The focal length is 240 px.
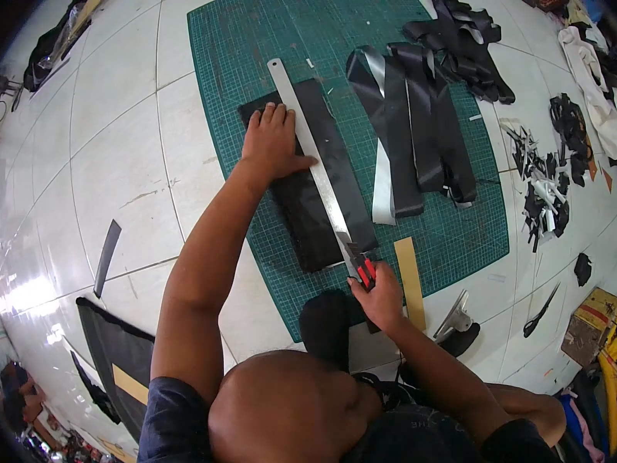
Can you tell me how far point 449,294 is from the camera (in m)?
0.475

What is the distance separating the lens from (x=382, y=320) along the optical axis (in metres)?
0.388

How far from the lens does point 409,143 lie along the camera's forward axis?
416 millimetres

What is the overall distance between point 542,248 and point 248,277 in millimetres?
837

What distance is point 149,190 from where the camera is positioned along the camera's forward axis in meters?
0.446

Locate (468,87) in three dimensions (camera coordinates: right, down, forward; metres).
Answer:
(0.375, -0.349, 0.390)

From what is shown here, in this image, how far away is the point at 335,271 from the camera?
0.466 metres

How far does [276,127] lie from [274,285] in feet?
0.990

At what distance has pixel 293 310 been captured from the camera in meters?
0.477

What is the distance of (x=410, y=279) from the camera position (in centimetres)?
46.3

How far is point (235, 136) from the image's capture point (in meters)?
0.426

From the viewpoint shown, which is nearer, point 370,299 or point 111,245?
point 370,299

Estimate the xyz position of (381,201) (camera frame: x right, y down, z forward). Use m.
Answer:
(0.140, -0.058, 0.439)

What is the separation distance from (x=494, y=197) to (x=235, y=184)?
56.0 centimetres

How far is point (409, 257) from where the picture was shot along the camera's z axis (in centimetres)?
45.5

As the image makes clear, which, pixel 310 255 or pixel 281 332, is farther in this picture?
pixel 281 332

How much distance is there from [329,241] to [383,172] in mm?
169

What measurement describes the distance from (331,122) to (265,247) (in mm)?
273

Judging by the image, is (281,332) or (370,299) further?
(281,332)

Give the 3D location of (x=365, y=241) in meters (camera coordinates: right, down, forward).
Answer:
(0.110, 0.020, 0.450)

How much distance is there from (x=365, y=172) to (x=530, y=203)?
1.675 ft
